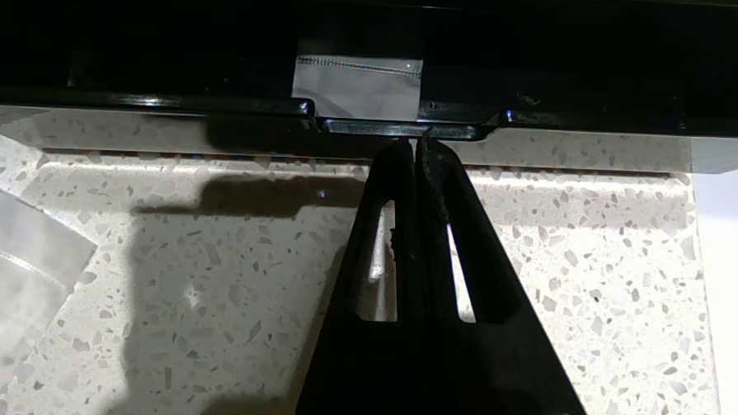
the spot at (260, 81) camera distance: 16.6 centimeters
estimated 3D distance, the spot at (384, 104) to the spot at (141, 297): 9.4 centimeters
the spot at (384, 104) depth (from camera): 16.2 centimeters
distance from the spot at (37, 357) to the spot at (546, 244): 15.9 centimeters
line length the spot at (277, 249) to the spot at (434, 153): 6.7 centimeters
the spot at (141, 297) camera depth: 16.4 centimeters
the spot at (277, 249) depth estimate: 16.9 centimeters
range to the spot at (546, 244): 17.6 centimeters
